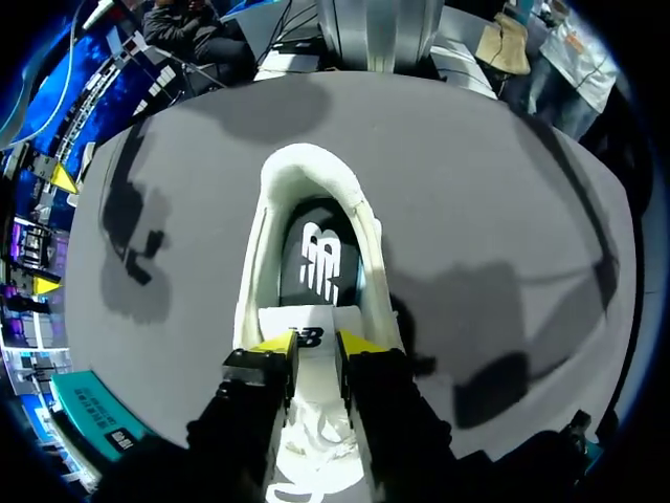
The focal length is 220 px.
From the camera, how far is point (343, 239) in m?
0.17

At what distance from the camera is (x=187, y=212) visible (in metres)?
0.24

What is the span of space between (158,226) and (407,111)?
1.184 feet

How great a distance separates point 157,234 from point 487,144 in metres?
0.45

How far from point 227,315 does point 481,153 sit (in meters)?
0.34

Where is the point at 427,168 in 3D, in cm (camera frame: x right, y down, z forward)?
(10.5, -8.7, 20.6)

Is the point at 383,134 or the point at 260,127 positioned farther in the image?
the point at 260,127

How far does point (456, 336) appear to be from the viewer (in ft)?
0.57

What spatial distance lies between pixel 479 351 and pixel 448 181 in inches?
7.02

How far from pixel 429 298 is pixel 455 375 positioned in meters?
0.09

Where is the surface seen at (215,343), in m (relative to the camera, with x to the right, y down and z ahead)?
(-0.122, 0.100, 0.203)

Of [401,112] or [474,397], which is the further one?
[401,112]

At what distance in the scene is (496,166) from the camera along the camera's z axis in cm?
19.5

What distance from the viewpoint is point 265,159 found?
232 millimetres

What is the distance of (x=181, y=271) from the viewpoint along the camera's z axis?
223mm

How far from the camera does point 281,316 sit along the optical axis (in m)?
0.12

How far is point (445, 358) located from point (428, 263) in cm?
9.5

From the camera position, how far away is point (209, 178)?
0.24 metres

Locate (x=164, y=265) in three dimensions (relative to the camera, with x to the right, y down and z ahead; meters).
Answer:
(-0.209, 0.019, 0.229)

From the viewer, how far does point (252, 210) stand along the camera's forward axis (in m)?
0.22
